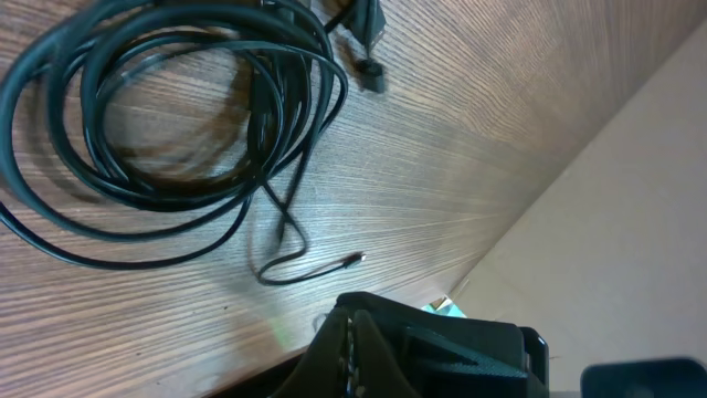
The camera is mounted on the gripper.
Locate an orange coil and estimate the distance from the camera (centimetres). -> orange coil not visible
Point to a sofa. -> no sofa in view
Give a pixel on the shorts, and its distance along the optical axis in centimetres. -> not in frame
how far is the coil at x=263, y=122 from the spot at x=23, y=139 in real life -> 8.2 centimetres
